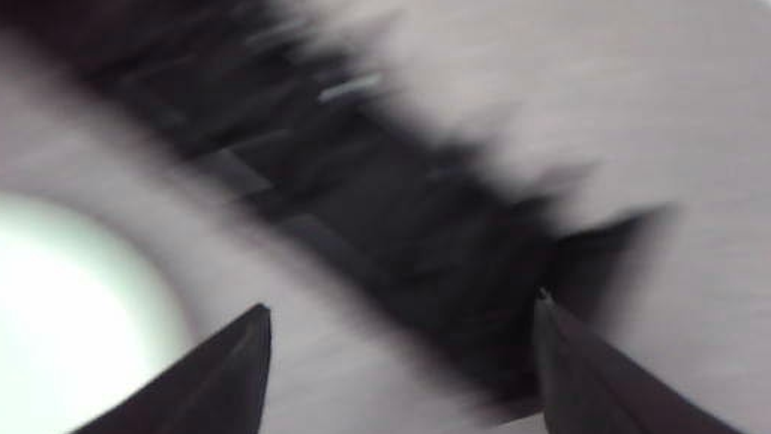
Q: how far r the fingers from the rack near 317,150
Use centimetres. Round it.
A: 27 cm
Q: From the jaws, how far left or right is the green plate near 32,316? Use centimetres. Round it.
A: left by 18 cm
Q: Along the approach direction, how far must the gripper still advance to reach the green plate near 32,316? Use centimetres. Round it.
A: 17 cm
